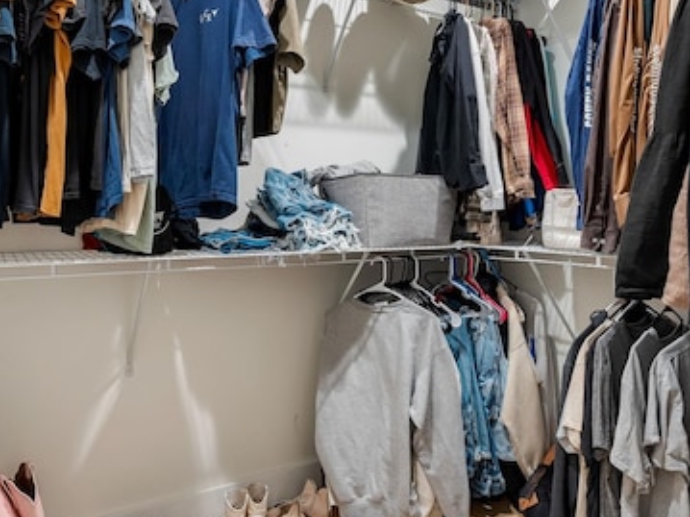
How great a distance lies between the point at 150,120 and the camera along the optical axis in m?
1.39

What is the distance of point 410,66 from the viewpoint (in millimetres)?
2445

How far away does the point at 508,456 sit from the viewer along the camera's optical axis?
2.12 metres

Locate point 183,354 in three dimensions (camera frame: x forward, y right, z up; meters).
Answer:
(2.00, -0.57, -0.33)

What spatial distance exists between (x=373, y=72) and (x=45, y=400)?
1.70 m

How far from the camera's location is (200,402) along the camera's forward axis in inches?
80.5

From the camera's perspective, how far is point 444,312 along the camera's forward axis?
6.94 feet

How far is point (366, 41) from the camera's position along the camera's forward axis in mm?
2317

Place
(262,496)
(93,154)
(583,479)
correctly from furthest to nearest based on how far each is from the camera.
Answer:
(262,496) → (583,479) → (93,154)

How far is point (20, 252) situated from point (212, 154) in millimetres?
667

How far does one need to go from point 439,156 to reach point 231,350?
1027 mm

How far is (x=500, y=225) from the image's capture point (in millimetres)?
2298

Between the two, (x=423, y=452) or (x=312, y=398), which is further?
(x=312, y=398)

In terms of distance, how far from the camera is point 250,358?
7.01ft

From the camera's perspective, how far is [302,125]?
217cm

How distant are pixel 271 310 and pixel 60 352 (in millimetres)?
741

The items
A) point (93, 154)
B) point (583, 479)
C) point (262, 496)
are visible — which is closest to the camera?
point (93, 154)

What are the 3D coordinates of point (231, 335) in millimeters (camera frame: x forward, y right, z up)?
(2090, -416, -275)

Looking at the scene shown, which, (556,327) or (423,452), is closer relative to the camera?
(423,452)

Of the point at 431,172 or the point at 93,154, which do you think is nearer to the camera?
the point at 93,154

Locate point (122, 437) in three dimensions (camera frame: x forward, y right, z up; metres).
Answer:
(1.89, -0.73, -0.58)

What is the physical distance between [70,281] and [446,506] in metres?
1.39

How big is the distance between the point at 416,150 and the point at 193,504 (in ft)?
5.34
